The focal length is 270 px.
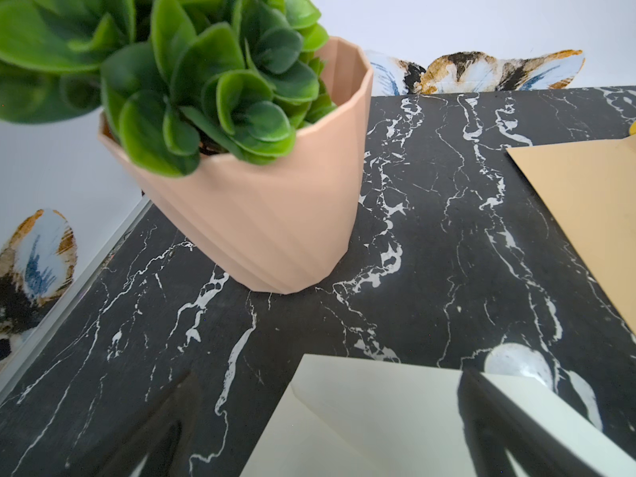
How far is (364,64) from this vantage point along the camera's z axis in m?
0.13

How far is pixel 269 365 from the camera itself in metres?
0.17

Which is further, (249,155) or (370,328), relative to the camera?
(370,328)

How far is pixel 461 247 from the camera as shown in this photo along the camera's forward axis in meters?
0.20

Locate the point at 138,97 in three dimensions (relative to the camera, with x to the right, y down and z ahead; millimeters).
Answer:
(-46, -34, 70)

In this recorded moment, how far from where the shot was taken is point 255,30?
0.286ft

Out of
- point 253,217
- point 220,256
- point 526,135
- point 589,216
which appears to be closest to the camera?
point 253,217

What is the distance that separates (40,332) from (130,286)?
10.9 cm

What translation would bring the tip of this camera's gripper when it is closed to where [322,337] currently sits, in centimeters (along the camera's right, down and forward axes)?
(-0.1, 1.2, 7.9)

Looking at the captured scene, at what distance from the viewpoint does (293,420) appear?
5.82 inches

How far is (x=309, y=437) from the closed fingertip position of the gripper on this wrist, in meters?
0.07

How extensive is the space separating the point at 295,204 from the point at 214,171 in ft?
0.12

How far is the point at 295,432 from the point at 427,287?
116 millimetres

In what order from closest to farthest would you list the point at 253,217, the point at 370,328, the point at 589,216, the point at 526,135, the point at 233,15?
the point at 233,15 < the point at 253,217 < the point at 370,328 < the point at 589,216 < the point at 526,135

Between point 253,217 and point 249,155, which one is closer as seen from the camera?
point 249,155

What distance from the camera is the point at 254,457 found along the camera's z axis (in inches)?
5.54

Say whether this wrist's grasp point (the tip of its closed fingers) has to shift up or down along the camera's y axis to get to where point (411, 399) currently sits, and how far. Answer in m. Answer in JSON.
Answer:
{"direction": "down", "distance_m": 0.033}

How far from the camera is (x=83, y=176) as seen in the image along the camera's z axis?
0.29m

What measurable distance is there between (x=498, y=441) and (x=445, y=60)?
0.40 metres

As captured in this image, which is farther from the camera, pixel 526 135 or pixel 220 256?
pixel 526 135

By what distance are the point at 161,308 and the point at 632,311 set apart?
0.31 meters

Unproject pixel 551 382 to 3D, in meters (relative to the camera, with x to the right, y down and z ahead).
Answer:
(0.127, 0.073, 0.140)

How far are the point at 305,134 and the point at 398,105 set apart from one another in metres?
0.29

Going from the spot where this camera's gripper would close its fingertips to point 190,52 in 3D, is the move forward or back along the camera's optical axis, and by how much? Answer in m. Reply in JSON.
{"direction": "back", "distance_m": 0.026}

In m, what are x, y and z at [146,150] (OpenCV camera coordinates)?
(-0.044, -0.021, 0.070)

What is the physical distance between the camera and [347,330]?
0.17 meters

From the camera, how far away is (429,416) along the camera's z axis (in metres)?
0.14
